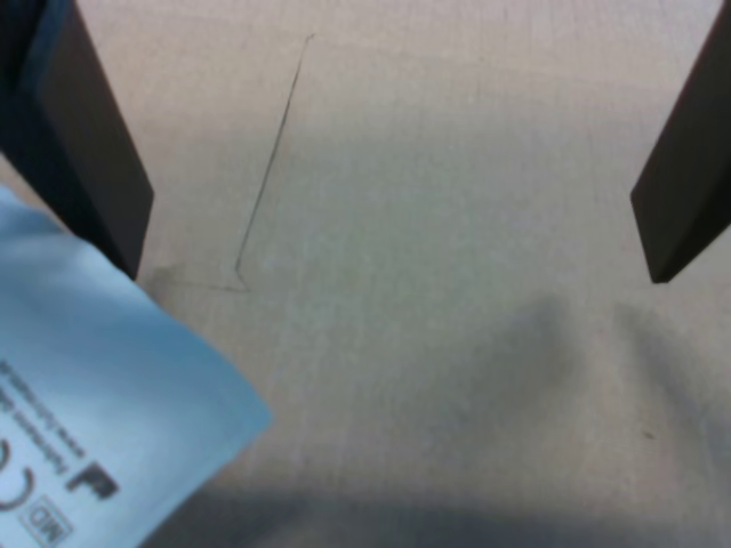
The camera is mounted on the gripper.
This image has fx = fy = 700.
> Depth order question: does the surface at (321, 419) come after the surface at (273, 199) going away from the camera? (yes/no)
no
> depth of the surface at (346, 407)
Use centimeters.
11.4 cm
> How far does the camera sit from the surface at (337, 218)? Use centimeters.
14.0 cm
